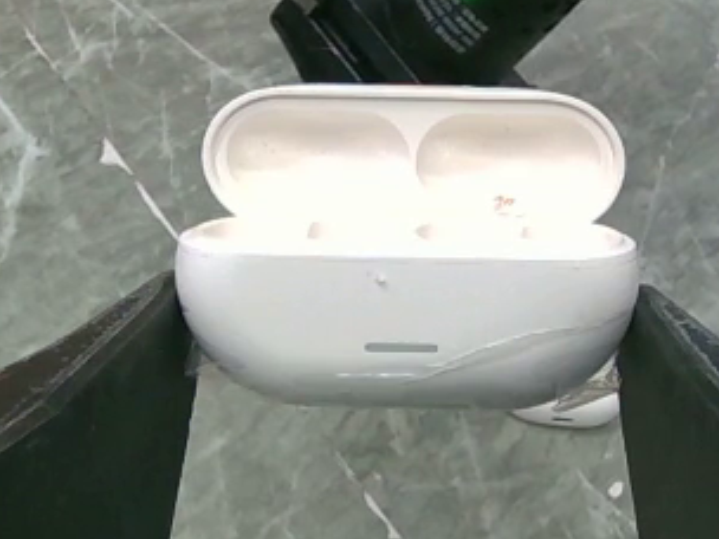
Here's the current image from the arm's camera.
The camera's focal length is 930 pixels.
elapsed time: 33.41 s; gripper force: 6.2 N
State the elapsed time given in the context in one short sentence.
The elapsed time is 33.41 s.
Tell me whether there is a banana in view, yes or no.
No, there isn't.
How far does the camera sit from point (530,301)? Measure in cm.
12.6 centimeters
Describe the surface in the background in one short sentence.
It is a grey-green, marble-patterned surface with white veins.
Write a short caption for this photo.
Open white earbud case between gripper jaws
